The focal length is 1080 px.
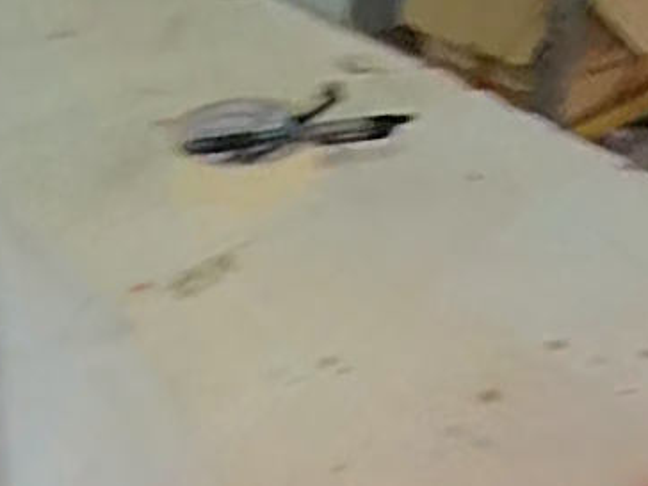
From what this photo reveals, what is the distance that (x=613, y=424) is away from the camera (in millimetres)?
500

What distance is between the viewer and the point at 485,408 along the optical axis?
0.506 m

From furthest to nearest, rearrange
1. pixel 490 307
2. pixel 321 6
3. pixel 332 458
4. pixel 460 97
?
pixel 321 6
pixel 460 97
pixel 490 307
pixel 332 458

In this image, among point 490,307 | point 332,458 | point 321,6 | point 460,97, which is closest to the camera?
point 332,458

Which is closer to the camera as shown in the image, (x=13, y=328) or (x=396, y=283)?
(x=13, y=328)

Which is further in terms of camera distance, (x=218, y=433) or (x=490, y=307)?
(x=490, y=307)

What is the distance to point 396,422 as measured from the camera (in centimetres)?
50.2

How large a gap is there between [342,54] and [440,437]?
1.218 feet

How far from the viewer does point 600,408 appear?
0.505 m

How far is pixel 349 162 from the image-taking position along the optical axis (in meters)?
0.641

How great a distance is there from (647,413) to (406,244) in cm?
17.1

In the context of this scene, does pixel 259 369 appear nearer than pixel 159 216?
Yes

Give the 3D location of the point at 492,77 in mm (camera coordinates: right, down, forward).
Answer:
(296, -292, 1901)

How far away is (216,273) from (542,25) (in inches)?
48.70

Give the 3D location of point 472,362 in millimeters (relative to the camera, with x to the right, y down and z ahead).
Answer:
(74, 59, 533)

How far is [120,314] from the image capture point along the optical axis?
0.549m

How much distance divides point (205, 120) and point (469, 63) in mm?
1284

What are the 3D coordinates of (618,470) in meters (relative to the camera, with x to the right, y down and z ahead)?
(0.132, 0.102, 0.479)

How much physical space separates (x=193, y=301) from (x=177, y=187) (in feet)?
0.294

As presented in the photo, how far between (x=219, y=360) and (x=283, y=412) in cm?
4.6

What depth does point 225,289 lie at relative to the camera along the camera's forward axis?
22.38 inches

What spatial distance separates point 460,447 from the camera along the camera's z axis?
1.614 ft

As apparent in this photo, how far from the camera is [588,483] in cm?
47.5
